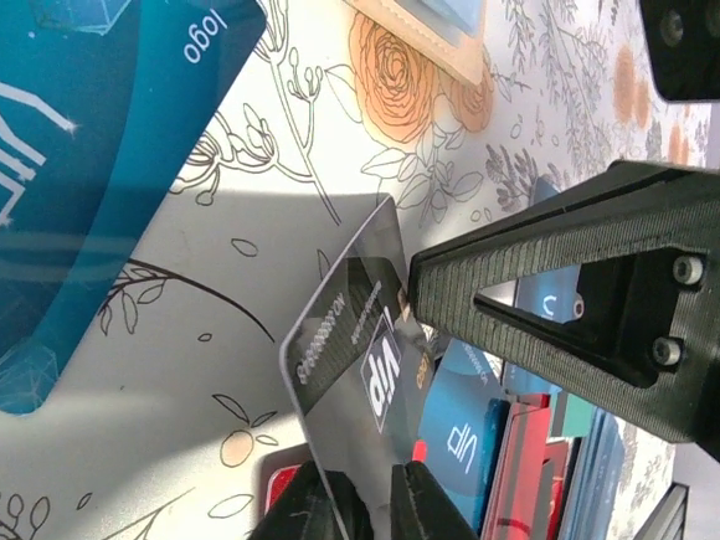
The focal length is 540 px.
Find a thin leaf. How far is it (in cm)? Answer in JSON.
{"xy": [340, 75], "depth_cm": 12.5}
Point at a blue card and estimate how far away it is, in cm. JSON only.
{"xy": [22, 111], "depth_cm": 7.6}
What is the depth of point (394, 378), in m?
0.124
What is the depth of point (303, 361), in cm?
8.4
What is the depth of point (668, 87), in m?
0.154
